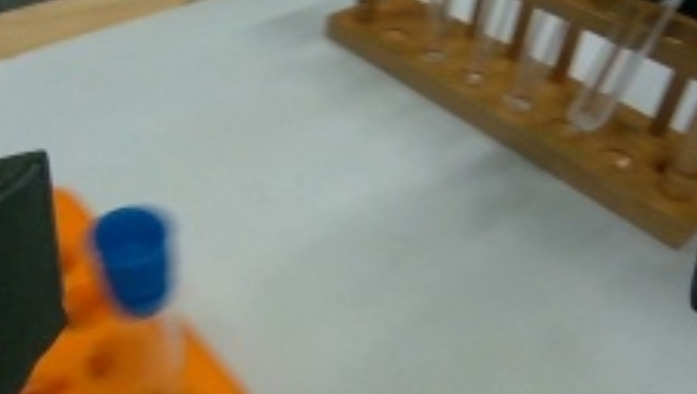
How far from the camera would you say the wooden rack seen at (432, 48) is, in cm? 39.5 cm.
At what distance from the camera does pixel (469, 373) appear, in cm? 25.2 cm.
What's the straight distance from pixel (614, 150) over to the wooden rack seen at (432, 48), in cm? 11.9 cm.
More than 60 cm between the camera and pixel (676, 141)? No.
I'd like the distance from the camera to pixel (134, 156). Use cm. 32.4 cm.
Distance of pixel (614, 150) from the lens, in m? 0.341 m.
